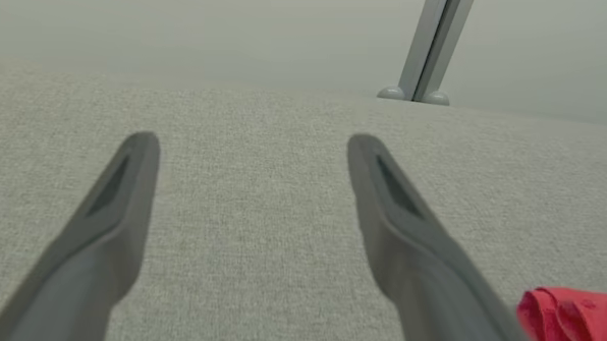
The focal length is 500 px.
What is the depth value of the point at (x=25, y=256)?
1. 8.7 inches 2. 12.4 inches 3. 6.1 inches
1.
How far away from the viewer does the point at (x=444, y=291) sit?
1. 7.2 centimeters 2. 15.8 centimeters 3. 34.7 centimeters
1.
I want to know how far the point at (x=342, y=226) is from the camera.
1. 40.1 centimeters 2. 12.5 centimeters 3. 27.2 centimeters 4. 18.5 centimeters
3.
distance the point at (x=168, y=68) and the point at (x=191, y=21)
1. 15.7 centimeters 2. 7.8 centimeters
2.
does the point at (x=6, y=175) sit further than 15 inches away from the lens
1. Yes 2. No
2.
